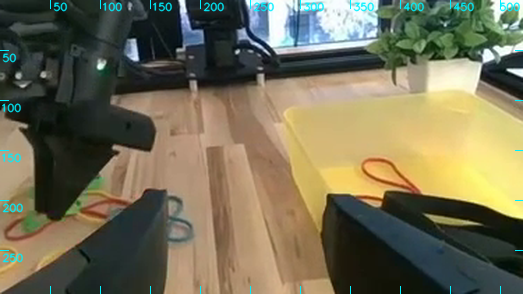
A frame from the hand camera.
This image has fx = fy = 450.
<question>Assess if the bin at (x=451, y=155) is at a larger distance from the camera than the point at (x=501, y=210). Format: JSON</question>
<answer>{"value": true}</answer>
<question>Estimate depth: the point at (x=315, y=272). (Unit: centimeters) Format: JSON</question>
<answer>{"value_cm": 33.4}</answer>
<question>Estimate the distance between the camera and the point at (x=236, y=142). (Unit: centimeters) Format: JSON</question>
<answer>{"value_cm": 52.9}</answer>
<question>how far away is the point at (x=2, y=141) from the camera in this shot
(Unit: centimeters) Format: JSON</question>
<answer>{"value_cm": 55.8}</answer>
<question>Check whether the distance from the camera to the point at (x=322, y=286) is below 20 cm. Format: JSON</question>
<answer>{"value": false}</answer>
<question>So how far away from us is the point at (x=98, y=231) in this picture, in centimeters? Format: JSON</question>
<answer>{"value_cm": 7.9}</answer>
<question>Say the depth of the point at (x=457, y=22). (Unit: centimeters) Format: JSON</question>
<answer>{"value_cm": 52.3}</answer>
